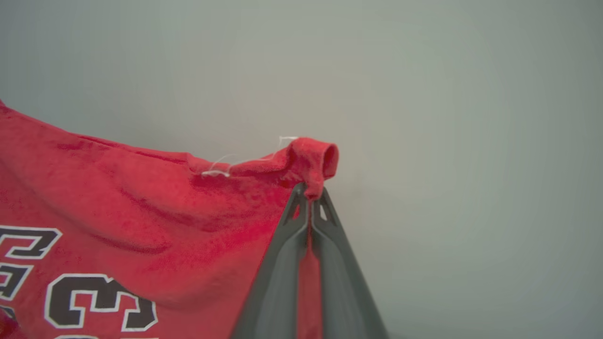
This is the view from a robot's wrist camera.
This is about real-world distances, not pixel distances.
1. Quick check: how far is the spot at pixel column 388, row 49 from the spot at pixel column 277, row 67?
11.6 centimetres
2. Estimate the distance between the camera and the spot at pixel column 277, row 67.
25.8 centimetres
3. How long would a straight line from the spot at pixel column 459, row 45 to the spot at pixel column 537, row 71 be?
7.6 centimetres
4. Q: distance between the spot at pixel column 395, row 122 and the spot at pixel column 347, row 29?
10.7 centimetres
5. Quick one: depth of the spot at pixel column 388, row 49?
22.5 centimetres
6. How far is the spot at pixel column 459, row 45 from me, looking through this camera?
21.1 centimetres
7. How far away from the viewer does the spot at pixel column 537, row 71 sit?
20.3 centimetres
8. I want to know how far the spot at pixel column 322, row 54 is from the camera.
23.9 centimetres
